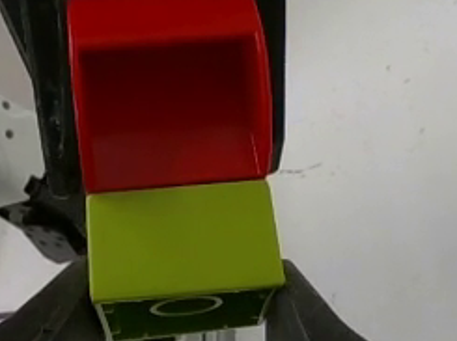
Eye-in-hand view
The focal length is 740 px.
The real-world width of the lime green brick @ column 183, row 258 is close to 3.1cm.
